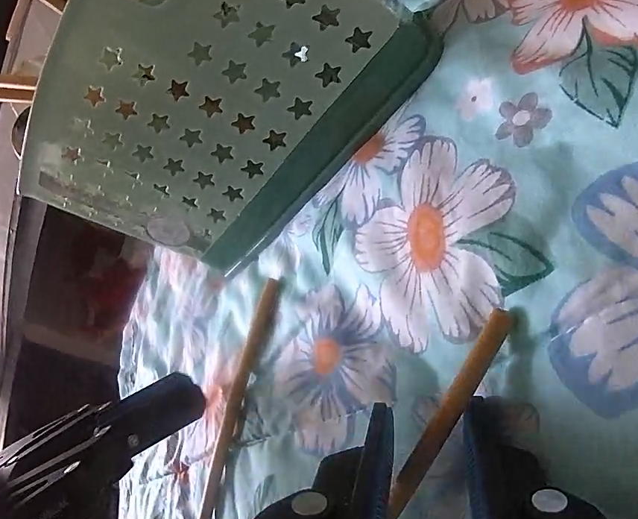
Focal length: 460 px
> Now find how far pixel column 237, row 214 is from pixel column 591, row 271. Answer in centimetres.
~17.8cm.
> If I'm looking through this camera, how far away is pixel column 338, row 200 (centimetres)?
~18.9cm.
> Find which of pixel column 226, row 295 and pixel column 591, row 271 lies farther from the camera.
Pixel column 226, row 295.
